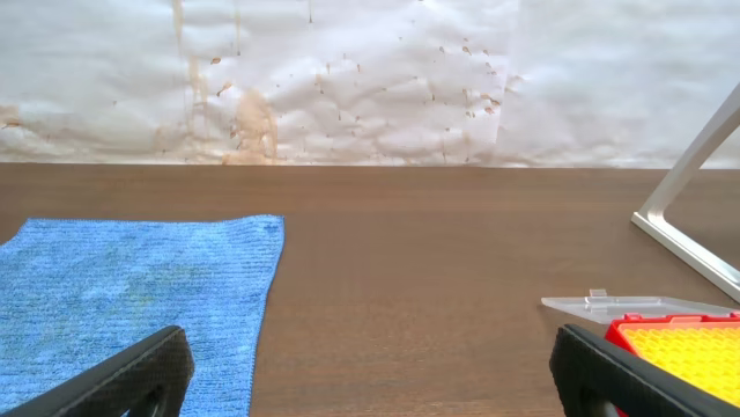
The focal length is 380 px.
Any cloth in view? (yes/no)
Yes
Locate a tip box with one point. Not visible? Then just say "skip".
[682, 346]
